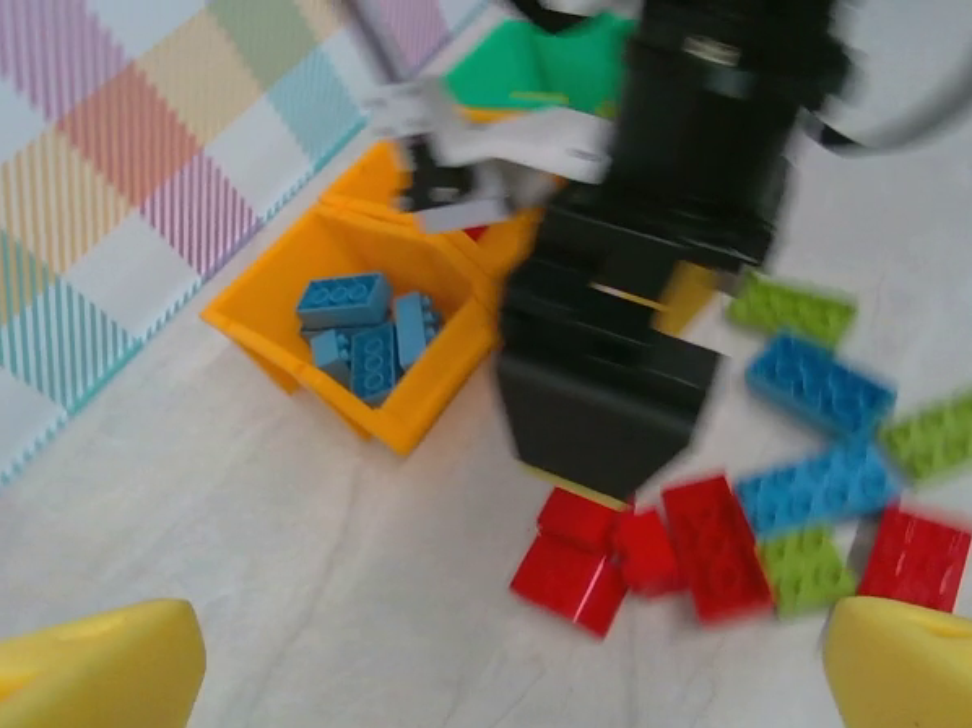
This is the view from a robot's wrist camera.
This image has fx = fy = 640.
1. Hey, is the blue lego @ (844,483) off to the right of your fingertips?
Yes
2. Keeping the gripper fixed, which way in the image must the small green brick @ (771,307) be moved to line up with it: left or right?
left
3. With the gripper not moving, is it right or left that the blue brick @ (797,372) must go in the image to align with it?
left
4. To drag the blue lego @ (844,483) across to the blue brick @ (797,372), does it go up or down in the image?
up
